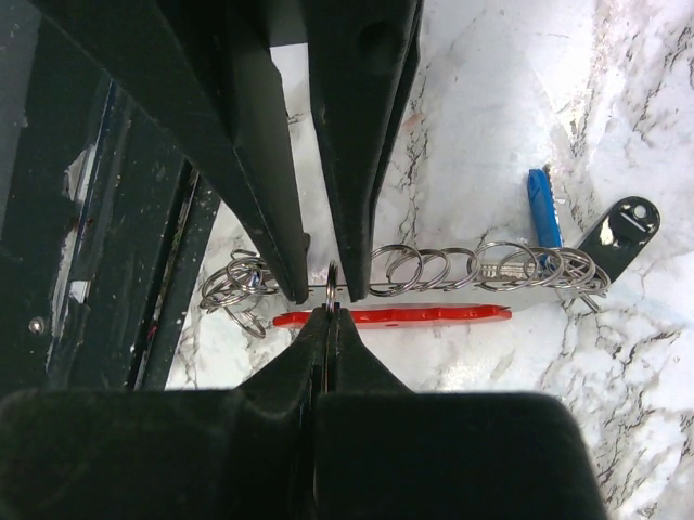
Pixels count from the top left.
Of the spot at (34, 161) and the spot at (334, 29), the lower depth value goes to the spot at (334, 29).
In camera coordinates, the spot at (282, 215) has a depth of 12.0 centimeters.
The image puts the spot at (363, 359) at a depth of 9.8 centimeters.
